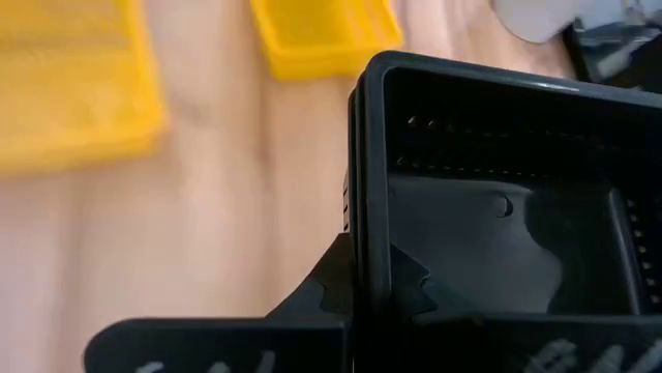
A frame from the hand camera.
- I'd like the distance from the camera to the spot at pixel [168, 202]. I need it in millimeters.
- approx. 247 mm
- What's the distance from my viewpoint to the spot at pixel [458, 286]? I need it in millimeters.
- approx. 145 mm
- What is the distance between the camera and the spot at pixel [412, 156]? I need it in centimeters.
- approx. 14.7 cm
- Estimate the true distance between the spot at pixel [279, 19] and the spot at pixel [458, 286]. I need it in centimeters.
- approx. 29.4 cm
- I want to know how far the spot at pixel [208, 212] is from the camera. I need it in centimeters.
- approx. 25.2 cm
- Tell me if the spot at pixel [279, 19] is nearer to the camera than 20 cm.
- nope
